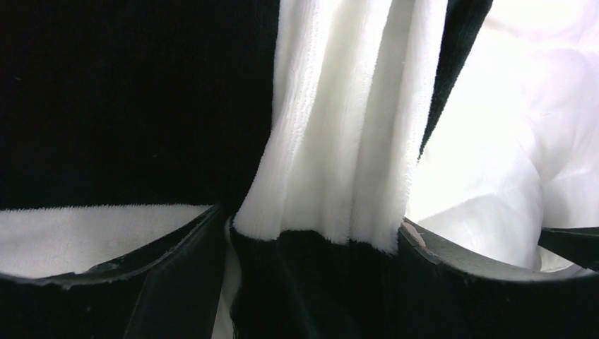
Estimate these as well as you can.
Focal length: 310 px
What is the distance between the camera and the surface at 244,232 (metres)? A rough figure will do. Roughly 0.12 m
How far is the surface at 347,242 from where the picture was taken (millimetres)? Roughly 128 mm
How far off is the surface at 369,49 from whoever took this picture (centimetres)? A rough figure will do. Roughly 11 cm
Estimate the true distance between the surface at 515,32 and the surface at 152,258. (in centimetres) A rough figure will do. Roughly 27 cm
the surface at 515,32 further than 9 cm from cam Yes
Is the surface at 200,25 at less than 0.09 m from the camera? No
